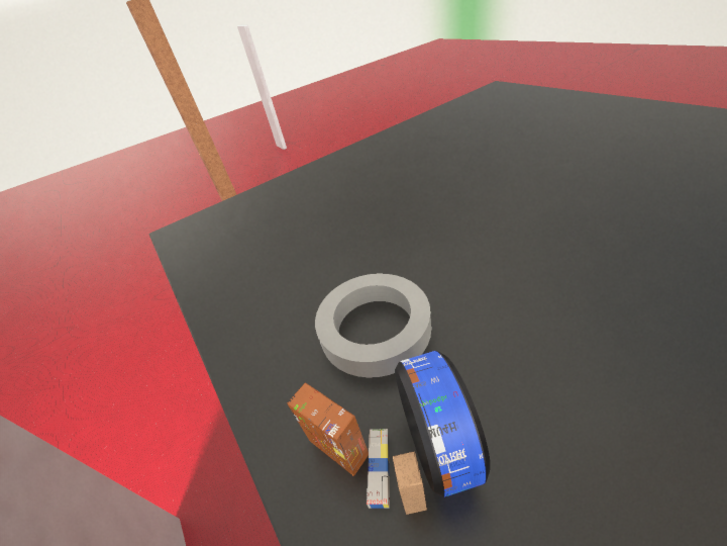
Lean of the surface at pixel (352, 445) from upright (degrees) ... 0°
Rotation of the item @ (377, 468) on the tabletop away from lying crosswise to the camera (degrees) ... 87°
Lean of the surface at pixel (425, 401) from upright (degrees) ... 79°
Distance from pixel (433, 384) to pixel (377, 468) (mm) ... 89 millimetres
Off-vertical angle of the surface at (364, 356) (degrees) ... 89°
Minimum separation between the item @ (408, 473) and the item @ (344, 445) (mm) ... 31 millimetres
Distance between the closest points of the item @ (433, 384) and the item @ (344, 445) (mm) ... 35 millimetres
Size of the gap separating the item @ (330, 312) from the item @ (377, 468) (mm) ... 51 millimetres
